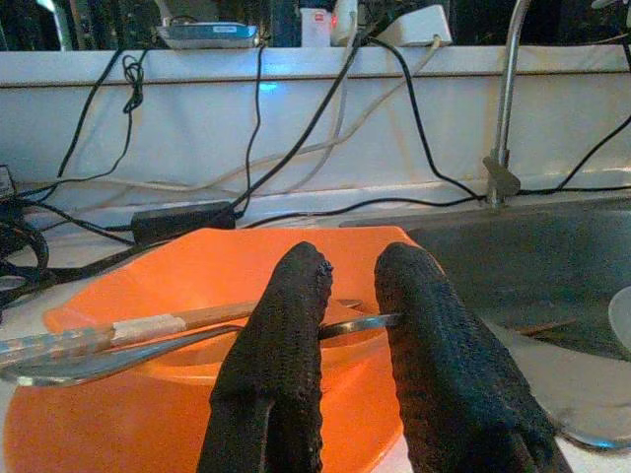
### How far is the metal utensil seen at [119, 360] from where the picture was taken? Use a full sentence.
From where the picture was taken, the metal utensil seen at [119, 360] is about 137 millimeters away.

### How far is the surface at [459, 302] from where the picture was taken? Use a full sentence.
From where the picture was taken, the surface at [459, 302] is about 75 millimeters away.

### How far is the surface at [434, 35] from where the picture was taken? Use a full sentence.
From where the picture was taken, the surface at [434, 35] is about 528 millimeters away.

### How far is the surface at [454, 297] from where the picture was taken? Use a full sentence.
From where the picture was taken, the surface at [454, 297] is about 76 millimeters away.

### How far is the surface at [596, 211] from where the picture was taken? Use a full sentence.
From where the picture was taken, the surface at [596, 211] is about 585 millimeters away.

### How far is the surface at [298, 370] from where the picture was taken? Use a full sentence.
From where the picture was taken, the surface at [298, 370] is about 63 millimeters away.

